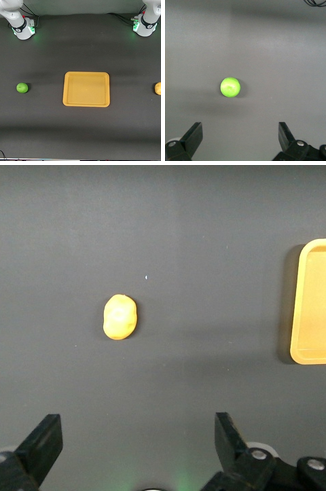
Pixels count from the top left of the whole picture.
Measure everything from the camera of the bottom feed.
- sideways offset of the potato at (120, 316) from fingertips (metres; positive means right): -0.061
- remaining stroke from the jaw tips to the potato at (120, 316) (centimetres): 36.7
